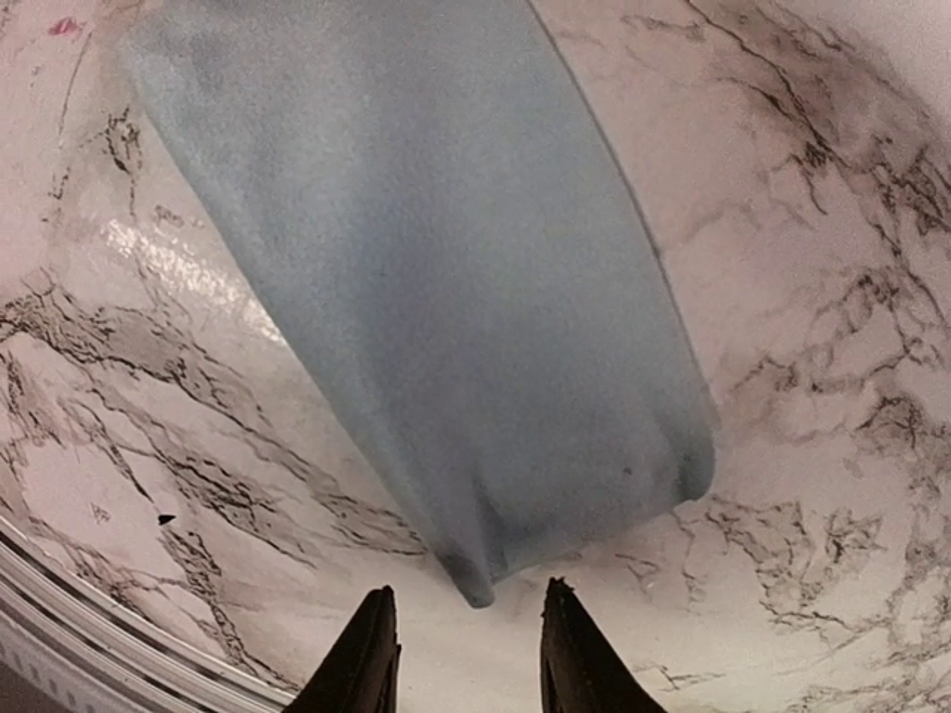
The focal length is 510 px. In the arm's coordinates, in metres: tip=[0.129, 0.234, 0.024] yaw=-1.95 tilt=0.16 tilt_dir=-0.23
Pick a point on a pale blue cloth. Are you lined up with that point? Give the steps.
Pale blue cloth: at (446, 282)
Spot straight below the gripper: (469, 567)
Error right in the image ≈ -0.004 m
Error up in the image ≈ 0.063 m
Image right, in the arm's axes = (cos(yaw), sin(yaw)) = (cos(-1.95), sin(-1.95)) = (-0.370, -0.929)
Image up, in the arm's axes = (-sin(yaw), cos(yaw)) = (0.929, -0.370)
Move = error right × image right + error up × image up = -0.004 × (-0.370, -0.929) + 0.063 × (0.929, -0.370) = (0.060, -0.020) m
Goal = tip + move = (0.129, 0.234) + (0.060, -0.020) = (0.189, 0.214) m
Length of the move = √(0.060² + (-0.020)²) = 0.063 m
Lined up (within 0.02 m)? 0.063 ≥ 0.02, so no
